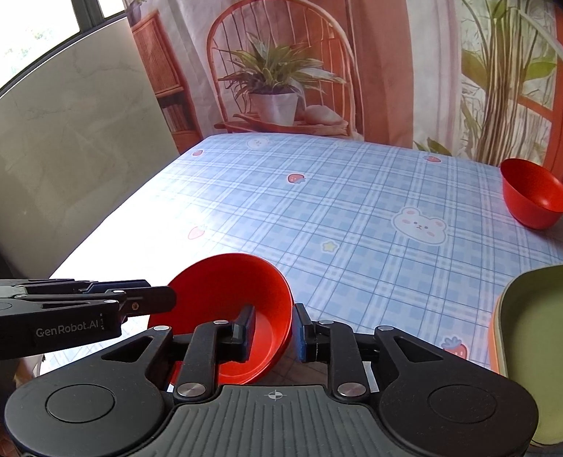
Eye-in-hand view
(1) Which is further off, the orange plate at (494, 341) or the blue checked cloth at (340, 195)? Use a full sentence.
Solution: Of the pair the orange plate at (494, 341) and the blue checked cloth at (340, 195), the one farther out is the blue checked cloth.
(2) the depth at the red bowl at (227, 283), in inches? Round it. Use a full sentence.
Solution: Seen from the camera, the red bowl at (227, 283) lies at a depth of 8 in.
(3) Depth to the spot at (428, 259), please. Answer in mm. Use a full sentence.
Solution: The z-distance from the camera to the spot at (428, 259) is 251 mm.
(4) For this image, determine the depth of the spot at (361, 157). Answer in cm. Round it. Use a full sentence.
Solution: The spot at (361, 157) lies at roughly 42 cm from the camera.
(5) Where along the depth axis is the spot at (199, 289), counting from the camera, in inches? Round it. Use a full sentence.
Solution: The spot at (199, 289) has a depth from the camera of 8 in.
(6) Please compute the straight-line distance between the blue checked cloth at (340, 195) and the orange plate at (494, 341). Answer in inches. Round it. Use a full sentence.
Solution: The distance from the blue checked cloth at (340, 195) to the orange plate at (494, 341) is 10 in.
